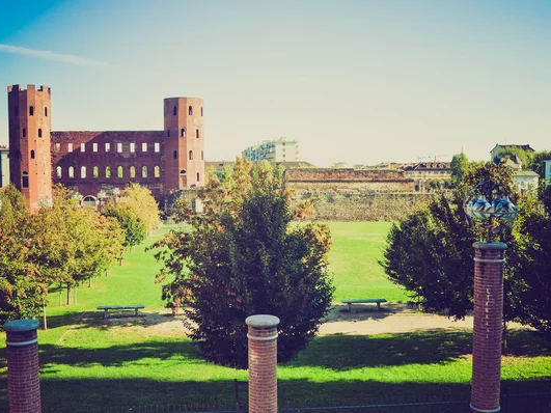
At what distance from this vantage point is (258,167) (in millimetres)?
12448

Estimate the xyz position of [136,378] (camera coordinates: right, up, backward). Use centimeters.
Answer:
(-346, -428, -1280)

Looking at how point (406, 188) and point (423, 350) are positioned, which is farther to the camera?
point (406, 188)

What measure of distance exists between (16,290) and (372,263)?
21124mm

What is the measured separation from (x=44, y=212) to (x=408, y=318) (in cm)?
1407

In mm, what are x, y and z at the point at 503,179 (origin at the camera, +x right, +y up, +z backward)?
(6168, 743, -14074)

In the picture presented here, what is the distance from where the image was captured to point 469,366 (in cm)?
1366

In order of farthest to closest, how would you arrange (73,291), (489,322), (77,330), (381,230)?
(381,230), (73,291), (77,330), (489,322)

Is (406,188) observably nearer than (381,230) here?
No

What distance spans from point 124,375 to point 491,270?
931 cm

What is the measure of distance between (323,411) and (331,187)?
5537cm

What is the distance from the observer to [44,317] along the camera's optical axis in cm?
1776

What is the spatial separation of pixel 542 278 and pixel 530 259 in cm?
87

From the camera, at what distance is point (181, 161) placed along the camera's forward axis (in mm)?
61825

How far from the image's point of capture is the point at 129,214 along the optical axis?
106 ft

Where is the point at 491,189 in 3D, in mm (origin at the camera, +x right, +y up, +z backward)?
(3510, 278, -8467)

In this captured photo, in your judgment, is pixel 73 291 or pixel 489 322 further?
pixel 73 291

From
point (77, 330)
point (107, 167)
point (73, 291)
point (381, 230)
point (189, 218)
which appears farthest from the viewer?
point (107, 167)

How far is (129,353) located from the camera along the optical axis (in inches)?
590

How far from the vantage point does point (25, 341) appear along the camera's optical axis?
7.15m

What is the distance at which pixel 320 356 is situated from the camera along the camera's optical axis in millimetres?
14487

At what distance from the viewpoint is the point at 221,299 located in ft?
35.3

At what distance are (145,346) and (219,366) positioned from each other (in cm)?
308
